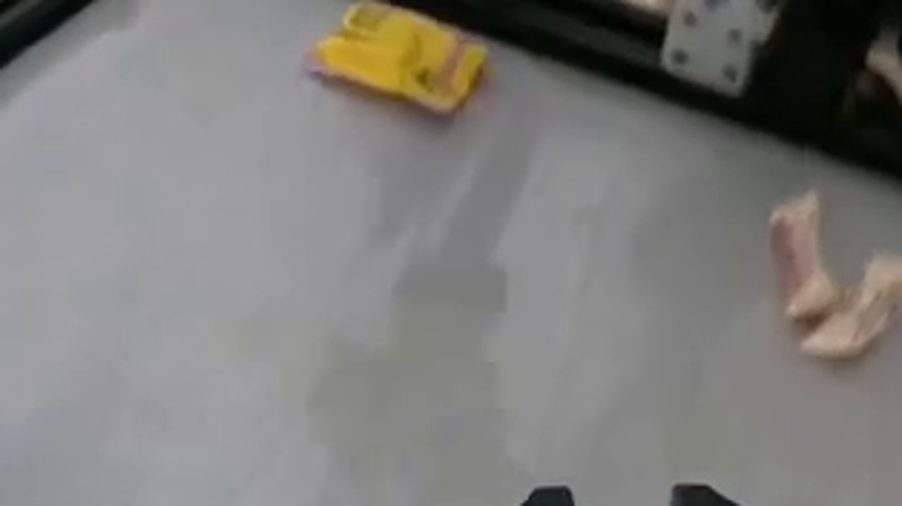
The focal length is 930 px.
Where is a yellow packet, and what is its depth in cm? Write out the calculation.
Location: (392, 53)
Edges: (336, 34), (476, 79)
Size in pixels = √((476 − 336)² + (79 − 34)²) = 147 px
Actual size ≈ 7.4 cm
Distance from the camera = focal length × actual size / size in pixels = 930 × 7.4 / 147 = 46.8 cm
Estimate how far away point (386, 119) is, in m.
0.45
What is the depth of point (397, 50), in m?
0.47
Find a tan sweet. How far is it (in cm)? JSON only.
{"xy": [805, 286], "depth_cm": 42.3}
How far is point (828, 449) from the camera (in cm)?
37.5
